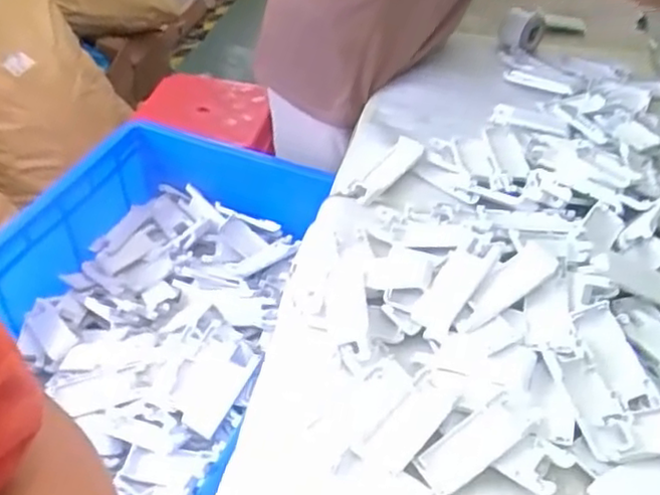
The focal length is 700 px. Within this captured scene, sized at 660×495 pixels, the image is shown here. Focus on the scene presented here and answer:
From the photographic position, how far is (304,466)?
54.0cm

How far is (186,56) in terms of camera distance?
2601 mm

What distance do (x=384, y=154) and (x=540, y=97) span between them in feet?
1.014

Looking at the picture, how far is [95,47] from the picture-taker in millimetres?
2073

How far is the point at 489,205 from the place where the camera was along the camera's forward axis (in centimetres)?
78.7

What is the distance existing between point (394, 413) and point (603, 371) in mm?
187

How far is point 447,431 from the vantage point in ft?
1.860

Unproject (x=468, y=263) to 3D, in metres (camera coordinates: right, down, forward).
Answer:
(0.134, 0.015, 0.673)

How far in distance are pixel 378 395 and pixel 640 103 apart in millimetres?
669

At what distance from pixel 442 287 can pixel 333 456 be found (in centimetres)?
20.0

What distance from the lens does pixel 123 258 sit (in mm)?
989

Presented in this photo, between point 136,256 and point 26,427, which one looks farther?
point 136,256

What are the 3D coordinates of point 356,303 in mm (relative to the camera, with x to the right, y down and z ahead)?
(25, 54, 671)

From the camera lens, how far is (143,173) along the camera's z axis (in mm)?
1061

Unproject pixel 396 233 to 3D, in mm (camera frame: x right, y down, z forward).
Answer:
(71, -14, 742)

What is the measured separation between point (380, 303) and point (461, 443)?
0.524 ft

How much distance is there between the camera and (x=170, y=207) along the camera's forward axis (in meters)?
1.054

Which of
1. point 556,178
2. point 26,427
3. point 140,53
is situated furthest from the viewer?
point 140,53

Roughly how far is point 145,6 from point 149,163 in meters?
1.281

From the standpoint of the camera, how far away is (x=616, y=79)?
1.073 metres

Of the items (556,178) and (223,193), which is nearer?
(556,178)

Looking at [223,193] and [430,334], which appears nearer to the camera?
[430,334]

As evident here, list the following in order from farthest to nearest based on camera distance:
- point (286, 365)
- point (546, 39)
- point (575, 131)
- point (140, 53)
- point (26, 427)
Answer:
point (140, 53)
point (546, 39)
point (575, 131)
point (286, 365)
point (26, 427)
